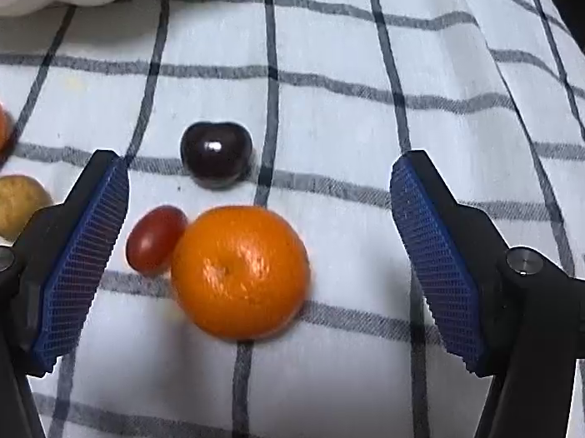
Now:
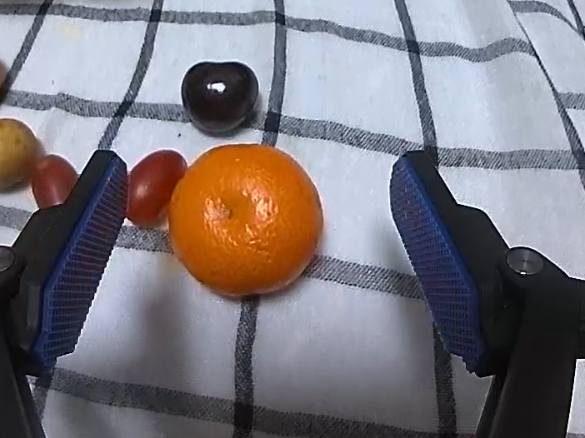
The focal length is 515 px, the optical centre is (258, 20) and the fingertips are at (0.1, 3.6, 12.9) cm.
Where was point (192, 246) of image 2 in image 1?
[191, 296]
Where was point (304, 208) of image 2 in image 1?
[293, 265]
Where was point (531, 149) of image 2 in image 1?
[507, 201]
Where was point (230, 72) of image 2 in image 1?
[226, 132]
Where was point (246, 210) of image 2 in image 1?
[240, 268]
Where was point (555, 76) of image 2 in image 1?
[534, 128]
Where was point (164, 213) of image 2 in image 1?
[166, 264]
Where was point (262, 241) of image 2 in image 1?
[254, 296]
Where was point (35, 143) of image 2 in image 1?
[44, 197]
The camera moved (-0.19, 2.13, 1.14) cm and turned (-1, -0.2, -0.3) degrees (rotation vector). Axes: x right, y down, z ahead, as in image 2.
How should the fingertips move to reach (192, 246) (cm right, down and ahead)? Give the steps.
Match in image 1: (191, 296)
Lens distortion: too large to triangulate
Estimated depth ≈ 13.7 cm
Right of the camera ≈ -1.9 cm
Down from the camera ≈ 6.5 cm
From the fingertips = (right, down, depth) - fingertips = (-1.9, 6.5, 13.7) - (0.1, 3.6, 12.9) = (-2.0, 2.9, 0.8) cm
Would the fingertips close on that exact spot? no
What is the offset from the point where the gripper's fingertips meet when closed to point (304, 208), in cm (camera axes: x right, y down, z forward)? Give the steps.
Match in image 1: (293, 265)
Lens distortion: too large to triangulate
Estimated depth ≈ 13.8 cm
Right of the camera ≈ 1.3 cm
Down from the camera ≈ 5.3 cm
From the fingertips = (right, down, depth) - fingertips = (1.3, 5.3, 13.8) - (0.1, 3.6, 12.9) = (1.2, 1.7, 0.9) cm
Would the fingertips close on that exact spot? no
